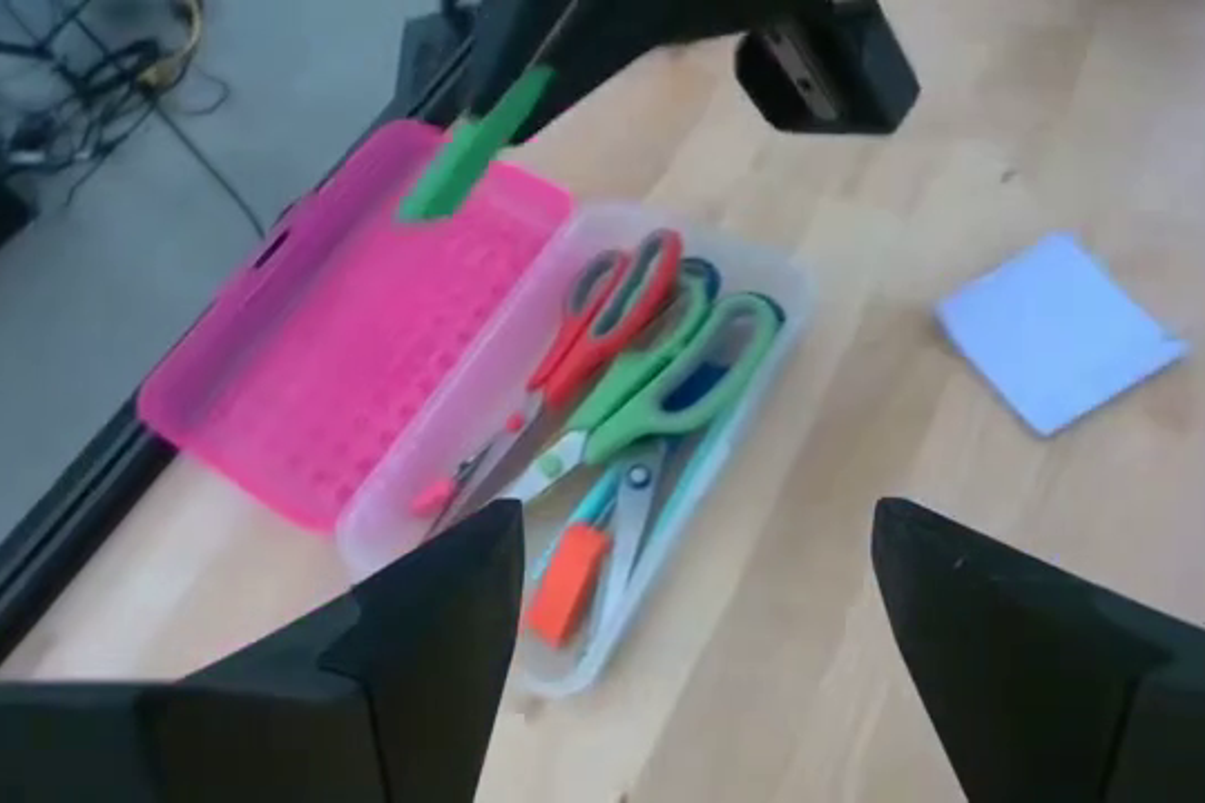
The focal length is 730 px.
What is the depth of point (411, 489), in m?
0.335
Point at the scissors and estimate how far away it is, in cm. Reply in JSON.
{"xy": [639, 404], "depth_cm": 31.3}
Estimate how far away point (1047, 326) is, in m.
0.326
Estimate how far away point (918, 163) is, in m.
0.390
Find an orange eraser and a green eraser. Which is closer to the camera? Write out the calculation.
Orange eraser: pixel (574, 567), depth ≈ 30.0 cm
Green eraser: pixel (480, 137), depth ≈ 16.9 cm
Comparison: 16.9 < 30.0
Answer: green eraser
